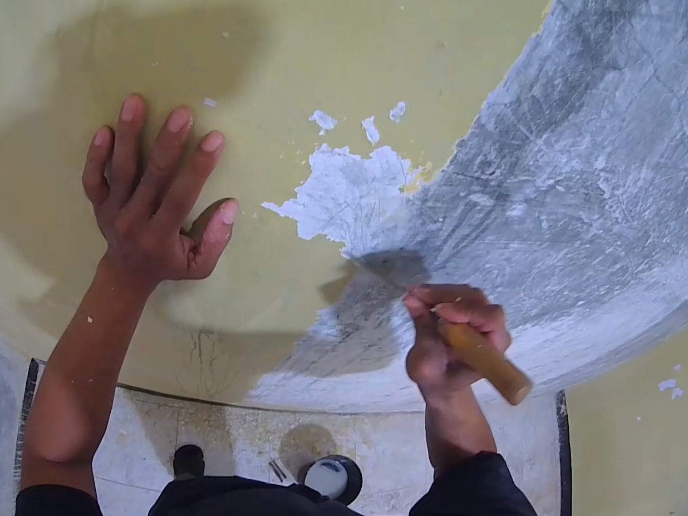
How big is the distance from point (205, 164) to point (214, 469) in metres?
1.370

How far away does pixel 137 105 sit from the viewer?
0.488 feet

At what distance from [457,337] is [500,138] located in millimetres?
133

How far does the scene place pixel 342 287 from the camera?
13.92 inches

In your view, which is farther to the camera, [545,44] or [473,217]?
[473,217]

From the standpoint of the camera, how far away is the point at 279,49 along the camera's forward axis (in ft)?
0.456

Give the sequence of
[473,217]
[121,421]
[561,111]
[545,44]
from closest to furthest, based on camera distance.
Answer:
[545,44]
[561,111]
[473,217]
[121,421]

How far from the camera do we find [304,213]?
0.821ft

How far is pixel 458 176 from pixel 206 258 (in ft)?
0.624

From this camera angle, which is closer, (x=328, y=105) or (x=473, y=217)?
(x=328, y=105)

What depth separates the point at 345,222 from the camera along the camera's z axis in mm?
262

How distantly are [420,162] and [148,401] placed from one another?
140.7cm

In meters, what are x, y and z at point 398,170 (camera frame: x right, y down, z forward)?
(0.036, -0.056, 0.217)

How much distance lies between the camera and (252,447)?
1.226 m

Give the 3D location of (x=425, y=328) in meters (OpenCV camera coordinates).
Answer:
(0.062, 0.053, 0.251)

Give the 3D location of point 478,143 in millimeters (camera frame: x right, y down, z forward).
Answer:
(88, -70, 197)

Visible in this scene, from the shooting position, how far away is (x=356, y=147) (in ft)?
0.650

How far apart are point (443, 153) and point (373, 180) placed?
0.051 meters

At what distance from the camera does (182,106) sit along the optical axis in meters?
0.158

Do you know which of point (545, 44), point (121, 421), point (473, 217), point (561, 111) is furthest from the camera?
point (121, 421)

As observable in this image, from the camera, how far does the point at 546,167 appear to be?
215 mm

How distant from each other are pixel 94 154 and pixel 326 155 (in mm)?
150

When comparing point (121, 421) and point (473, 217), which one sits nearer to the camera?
point (473, 217)
